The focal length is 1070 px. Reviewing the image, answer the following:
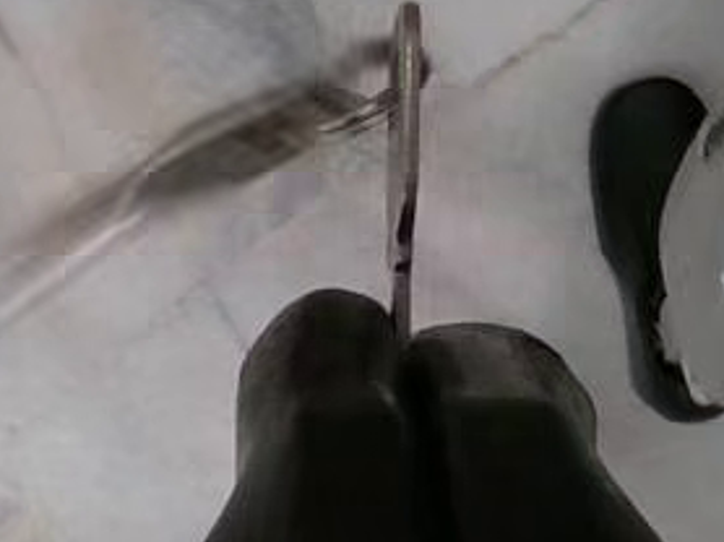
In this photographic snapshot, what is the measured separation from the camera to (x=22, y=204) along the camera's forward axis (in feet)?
2.126

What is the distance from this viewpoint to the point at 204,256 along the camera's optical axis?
0.644 m

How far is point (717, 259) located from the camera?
12.39 inches

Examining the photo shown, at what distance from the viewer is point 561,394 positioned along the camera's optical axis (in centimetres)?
8.2

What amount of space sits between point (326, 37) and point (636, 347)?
25.3 centimetres

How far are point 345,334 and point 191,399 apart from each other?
584mm

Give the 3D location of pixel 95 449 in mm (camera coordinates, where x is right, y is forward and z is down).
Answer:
(-172, 670, 115)

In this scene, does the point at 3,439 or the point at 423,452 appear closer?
the point at 423,452

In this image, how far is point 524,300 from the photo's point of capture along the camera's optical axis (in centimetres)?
63.3

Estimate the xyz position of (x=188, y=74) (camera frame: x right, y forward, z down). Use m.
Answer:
(-0.103, 0.627, -0.116)

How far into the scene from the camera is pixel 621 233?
0.588 meters

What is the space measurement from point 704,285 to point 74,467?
0.461 meters

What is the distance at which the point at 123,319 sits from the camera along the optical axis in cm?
65.5

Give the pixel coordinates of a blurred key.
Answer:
[173, 183]

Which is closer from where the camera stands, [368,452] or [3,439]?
[368,452]

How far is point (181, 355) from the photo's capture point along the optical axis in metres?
0.656

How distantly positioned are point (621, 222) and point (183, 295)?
263mm

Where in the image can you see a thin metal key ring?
(407, 152)
